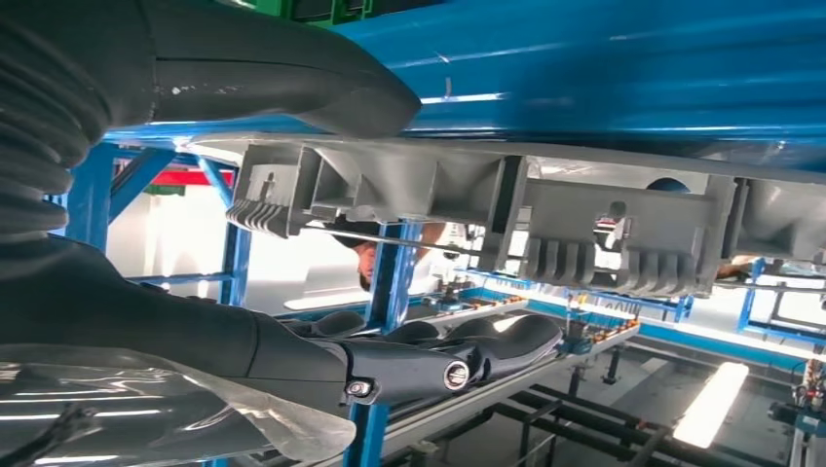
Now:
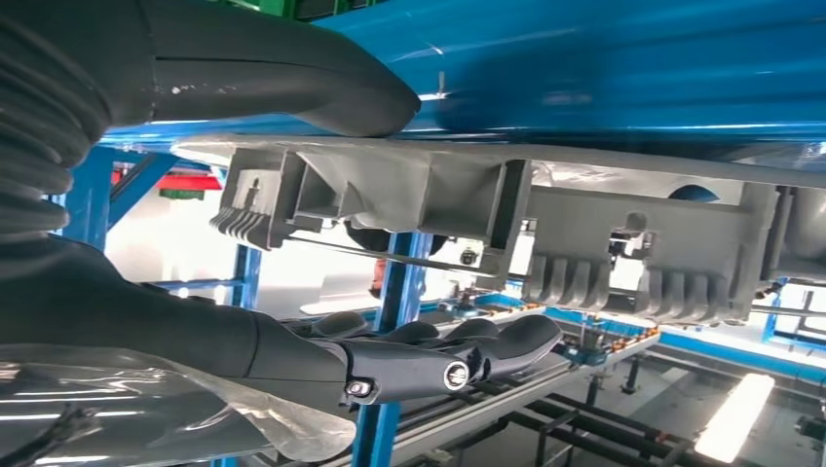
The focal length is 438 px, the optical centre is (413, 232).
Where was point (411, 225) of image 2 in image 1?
[420, 214]
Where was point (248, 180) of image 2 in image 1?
[263, 174]
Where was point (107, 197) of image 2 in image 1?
[108, 192]
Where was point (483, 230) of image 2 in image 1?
[485, 217]
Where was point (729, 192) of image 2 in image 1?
[696, 183]
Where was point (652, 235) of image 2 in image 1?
[630, 221]
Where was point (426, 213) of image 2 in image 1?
[433, 203]
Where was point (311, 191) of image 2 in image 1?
[326, 183]
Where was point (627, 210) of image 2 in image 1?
[610, 199]
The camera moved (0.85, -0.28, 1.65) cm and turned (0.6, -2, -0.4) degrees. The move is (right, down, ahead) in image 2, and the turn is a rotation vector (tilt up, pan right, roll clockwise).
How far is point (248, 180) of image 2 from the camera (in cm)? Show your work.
Same point in image 1: (263, 174)
Lens distortion: small
With the camera's turn undone = (263, 174) rotated by (-0.6, 2, 0.4) degrees = (280, 178)
Parallax in x = 280 − 248 = 32 px
Pixels from centre = 280 − 413 = -133 px
Depth = (focal length × move right − pixels from centre × move ahead) ÷ parallax = (438 × 0.85 − (-133) × 1.65) ÷ 32 = (372.3 − (-219.45)) ÷ 32 = 591.75 ÷ 32 = 18.5 cm
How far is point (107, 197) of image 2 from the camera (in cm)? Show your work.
Same point in image 1: (108, 192)
Lens distortion: small
With the camera's turn undone = (108, 192) rotated by (-0.6, 2, 0.4) degrees = (131, 195)
Parallax in x = 131 − 107 = 24 px
Pixels from centre = 131 − 413 = -282 px
Depth = (focal length × move right − pixels from centre × move ahead) ÷ parallax = (438 × 0.85 − (-282) × 1.65) ÷ 24 = (372.3 − (-465.3)) ÷ 24 = 837.6 ÷ 24 = 34.9 cm
